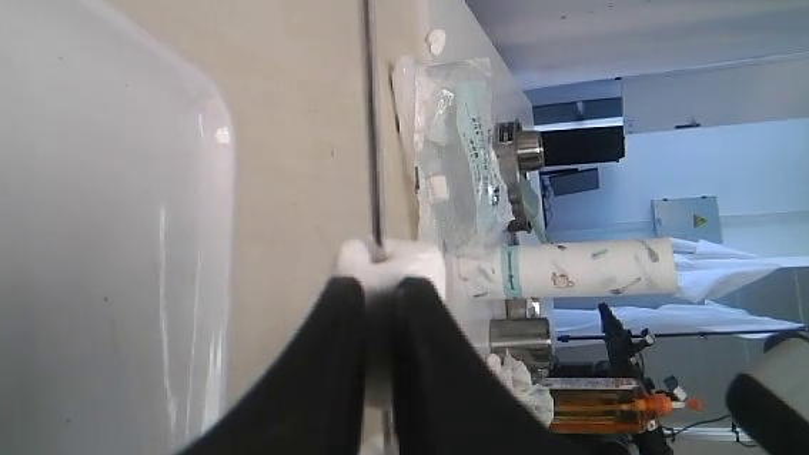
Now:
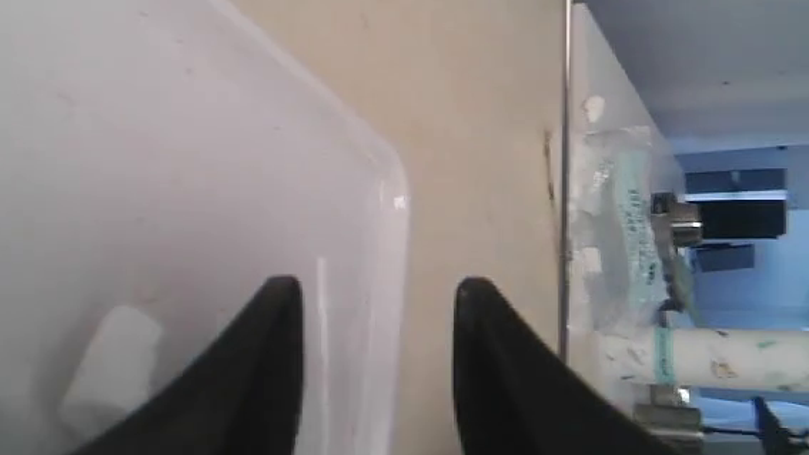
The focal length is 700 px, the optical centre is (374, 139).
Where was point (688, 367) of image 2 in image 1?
[532, 280]
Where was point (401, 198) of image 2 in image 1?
[225, 132]
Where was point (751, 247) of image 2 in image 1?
[596, 170]
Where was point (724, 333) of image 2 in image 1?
[563, 246]
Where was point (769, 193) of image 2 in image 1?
[609, 120]
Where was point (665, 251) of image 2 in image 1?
[512, 176]
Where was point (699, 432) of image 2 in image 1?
[548, 340]
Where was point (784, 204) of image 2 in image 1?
[622, 129]
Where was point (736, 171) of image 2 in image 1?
[581, 102]
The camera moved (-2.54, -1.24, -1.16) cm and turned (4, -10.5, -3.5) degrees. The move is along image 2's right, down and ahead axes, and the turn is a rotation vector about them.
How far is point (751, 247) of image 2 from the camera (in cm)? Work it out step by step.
In image 1: (596, 170)
Lens distortion: small
Without the rotation = (596, 170) rotated by (-4, 10.5, 3.5) degrees = (746, 243)
Disparity in x = 746 - 751 = -5 px, too small to triangulate
Depth by eye ≈ 421.9 cm
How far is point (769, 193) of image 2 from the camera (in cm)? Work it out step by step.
In image 1: (609, 120)
Lens distortion: small
Without the rotation = (609, 120) rotated by (-4, 10.5, 3.5) degrees = (763, 189)
Disparity in x = 763 - 769 = -6 px, too small to triangulate
Depth by eye ≈ 394.3 cm
